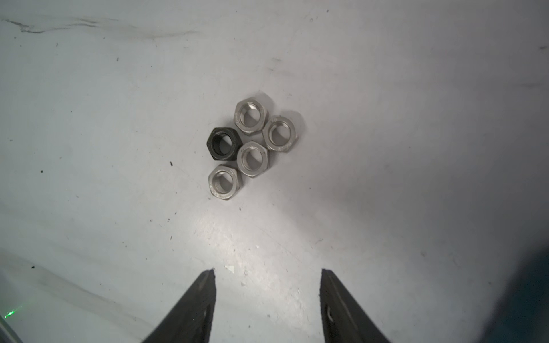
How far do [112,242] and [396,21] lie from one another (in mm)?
285

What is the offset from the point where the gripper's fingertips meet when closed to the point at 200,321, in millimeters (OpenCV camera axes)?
(-28, 6, -18)

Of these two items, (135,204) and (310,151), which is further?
(135,204)

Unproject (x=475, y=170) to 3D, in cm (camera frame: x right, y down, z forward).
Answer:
(13.6, -0.1, 12.6)

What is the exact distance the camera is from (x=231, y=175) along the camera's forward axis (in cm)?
14.4

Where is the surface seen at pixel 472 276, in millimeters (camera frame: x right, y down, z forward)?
(135, 65, 128)

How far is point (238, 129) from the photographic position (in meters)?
0.154

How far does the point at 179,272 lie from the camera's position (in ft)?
0.545

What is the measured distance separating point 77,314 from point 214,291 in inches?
7.94

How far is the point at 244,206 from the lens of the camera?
0.155 meters

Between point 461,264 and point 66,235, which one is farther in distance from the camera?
point 66,235

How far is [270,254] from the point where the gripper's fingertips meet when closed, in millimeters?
57

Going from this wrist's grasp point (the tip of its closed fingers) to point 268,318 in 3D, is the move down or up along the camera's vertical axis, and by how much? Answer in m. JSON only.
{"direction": "down", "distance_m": 0.059}

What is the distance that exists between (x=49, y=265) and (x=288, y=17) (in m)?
0.308

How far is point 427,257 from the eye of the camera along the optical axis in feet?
0.435

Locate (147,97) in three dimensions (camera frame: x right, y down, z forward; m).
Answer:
(-0.106, -0.060, 0.167)

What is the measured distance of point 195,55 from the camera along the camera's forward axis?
0.159m

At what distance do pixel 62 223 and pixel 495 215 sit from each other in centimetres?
35.5

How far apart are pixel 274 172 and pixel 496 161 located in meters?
0.146

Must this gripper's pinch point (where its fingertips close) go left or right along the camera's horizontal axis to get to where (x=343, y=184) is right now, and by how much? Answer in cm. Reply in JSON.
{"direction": "right", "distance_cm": 5.3}

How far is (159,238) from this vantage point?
6.63 inches

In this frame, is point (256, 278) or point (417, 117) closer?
point (417, 117)

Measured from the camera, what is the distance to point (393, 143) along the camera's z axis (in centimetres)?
13.4

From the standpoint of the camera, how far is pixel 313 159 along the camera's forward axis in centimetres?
14.4

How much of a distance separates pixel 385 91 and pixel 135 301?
0.864ft
